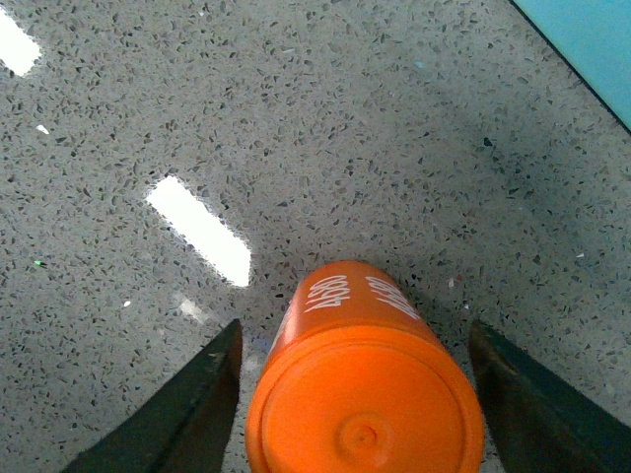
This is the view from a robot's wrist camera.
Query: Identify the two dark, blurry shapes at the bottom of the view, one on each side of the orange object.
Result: The gripper's fingers
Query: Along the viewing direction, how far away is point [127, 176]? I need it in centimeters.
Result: 14.9 cm.
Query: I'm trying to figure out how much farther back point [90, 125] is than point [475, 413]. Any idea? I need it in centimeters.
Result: 7.5 cm.
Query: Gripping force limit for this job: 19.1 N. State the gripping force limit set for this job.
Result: The gripping force limit is 19.1 N.
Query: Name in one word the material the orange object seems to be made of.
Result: Plastic
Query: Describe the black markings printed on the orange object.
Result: The markings are white, not black.
